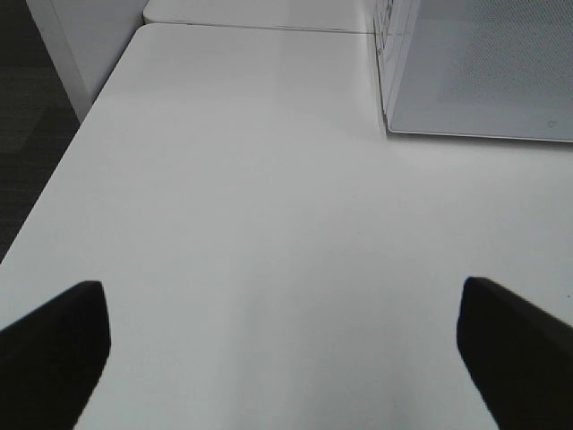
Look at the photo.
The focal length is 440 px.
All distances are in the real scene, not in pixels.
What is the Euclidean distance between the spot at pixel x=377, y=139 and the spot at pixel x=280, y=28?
approx. 26.8 cm

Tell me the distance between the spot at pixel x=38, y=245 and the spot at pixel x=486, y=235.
approx. 41.1 cm

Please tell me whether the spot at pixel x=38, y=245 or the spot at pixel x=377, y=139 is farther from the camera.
the spot at pixel x=377, y=139

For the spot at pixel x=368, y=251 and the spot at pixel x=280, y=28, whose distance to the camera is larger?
the spot at pixel x=280, y=28

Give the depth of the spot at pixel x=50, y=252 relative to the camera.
approx. 40.1 cm

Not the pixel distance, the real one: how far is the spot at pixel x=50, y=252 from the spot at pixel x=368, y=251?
approx. 28.7 cm

